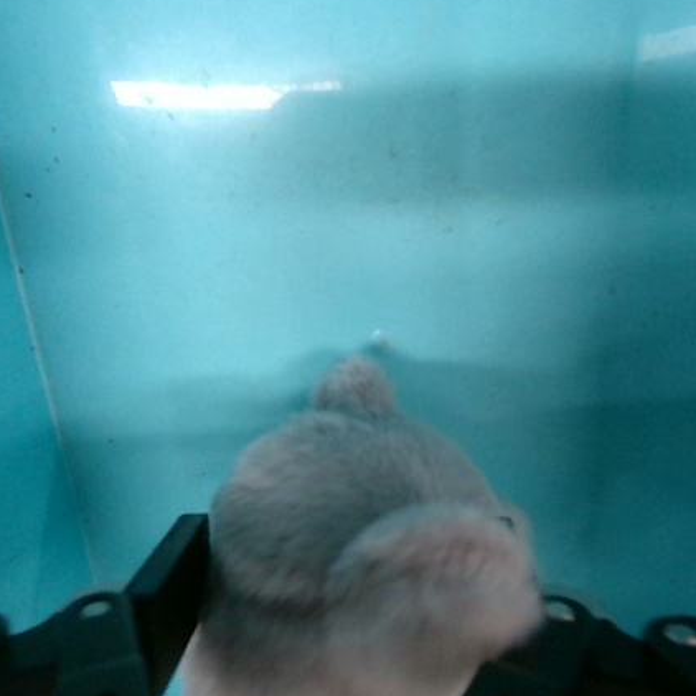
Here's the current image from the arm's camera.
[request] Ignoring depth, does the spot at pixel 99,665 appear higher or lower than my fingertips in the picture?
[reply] lower
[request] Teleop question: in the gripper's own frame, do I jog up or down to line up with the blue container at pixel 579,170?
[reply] up
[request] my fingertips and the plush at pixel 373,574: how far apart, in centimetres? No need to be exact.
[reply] 4 cm
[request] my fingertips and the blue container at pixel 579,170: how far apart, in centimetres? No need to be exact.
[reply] 13 cm
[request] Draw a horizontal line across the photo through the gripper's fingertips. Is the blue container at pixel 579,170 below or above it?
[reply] above
